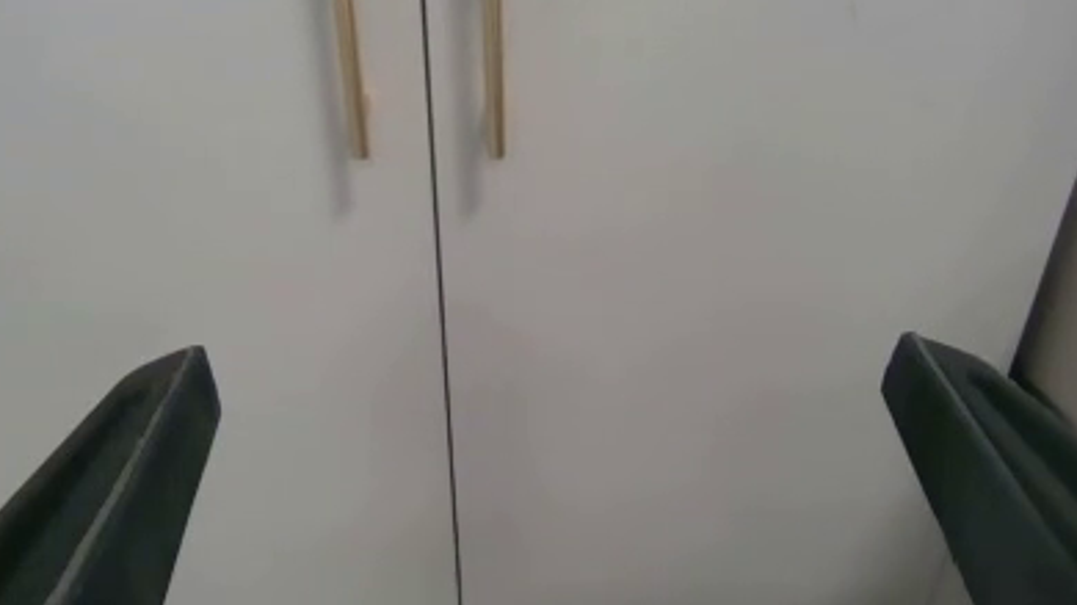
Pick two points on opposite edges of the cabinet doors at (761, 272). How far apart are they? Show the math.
True size ≈ 41.2 cm
Edges: (443, 272), (1042, 272)
Apparent size = 1042 − 443 = 599 px
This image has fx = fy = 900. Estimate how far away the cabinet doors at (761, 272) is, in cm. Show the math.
Distance from the camera = focal length × true size ÷ apparent size = 900 × 41.2 ÷ 599 = 61.9 cm
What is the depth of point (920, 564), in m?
0.773
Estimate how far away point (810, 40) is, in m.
0.528
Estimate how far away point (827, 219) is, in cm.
59.3
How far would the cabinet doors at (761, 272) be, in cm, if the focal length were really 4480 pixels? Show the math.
Distance from the camera = focal length × true size ÷ apparent size = 4480 × 41.2 ÷ 599 = 308.1 cm
